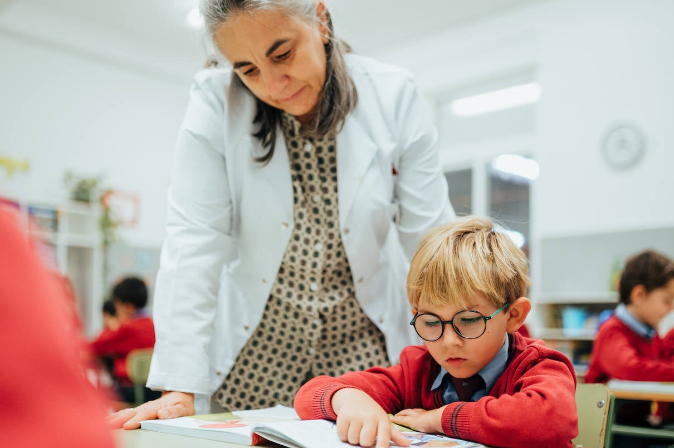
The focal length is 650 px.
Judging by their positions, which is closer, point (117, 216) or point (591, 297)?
point (591, 297)

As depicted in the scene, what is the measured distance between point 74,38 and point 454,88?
12.5 ft

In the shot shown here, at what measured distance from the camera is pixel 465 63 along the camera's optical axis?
648 centimetres

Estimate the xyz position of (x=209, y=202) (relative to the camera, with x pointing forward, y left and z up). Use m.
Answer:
(1.37, 0.27, 0.05)

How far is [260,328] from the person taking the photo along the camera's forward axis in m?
1.43

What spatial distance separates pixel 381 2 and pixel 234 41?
5.10 m

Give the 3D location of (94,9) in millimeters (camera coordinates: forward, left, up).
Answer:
(6203, 2287, 2031)

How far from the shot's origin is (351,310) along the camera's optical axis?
142 centimetres

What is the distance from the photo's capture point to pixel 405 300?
1.51m

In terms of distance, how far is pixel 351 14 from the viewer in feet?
20.6

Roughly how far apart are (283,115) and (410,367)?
0.61 metres

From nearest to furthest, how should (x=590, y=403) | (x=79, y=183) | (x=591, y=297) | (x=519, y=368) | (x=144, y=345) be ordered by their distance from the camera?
1. (x=519, y=368)
2. (x=590, y=403)
3. (x=144, y=345)
4. (x=591, y=297)
5. (x=79, y=183)

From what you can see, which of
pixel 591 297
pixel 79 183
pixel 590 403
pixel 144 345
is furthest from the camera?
pixel 79 183

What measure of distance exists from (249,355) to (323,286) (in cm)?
22

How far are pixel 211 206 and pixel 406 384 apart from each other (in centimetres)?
54

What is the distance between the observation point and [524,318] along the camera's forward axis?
1.18 metres

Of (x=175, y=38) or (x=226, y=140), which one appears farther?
(x=175, y=38)

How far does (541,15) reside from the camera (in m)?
5.85

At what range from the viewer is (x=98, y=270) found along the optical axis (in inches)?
246

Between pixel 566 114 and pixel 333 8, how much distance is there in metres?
4.58

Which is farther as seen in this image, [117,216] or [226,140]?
[117,216]

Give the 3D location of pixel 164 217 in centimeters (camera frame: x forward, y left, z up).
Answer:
(718, 190, 7)

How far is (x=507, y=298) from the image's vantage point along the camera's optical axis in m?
1.13
